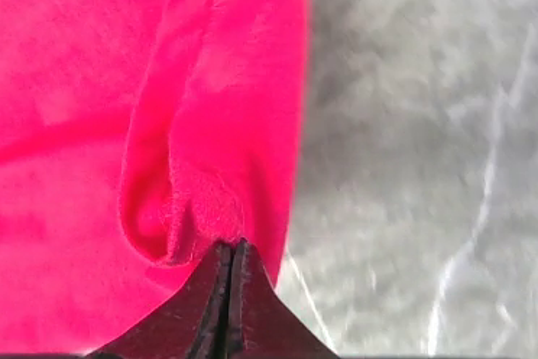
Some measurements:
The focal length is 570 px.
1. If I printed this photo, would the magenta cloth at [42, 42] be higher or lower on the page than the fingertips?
higher
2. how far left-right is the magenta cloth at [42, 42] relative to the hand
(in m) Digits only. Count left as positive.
0.07
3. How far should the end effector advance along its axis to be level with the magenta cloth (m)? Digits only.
0.08
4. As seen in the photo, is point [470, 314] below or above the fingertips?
below
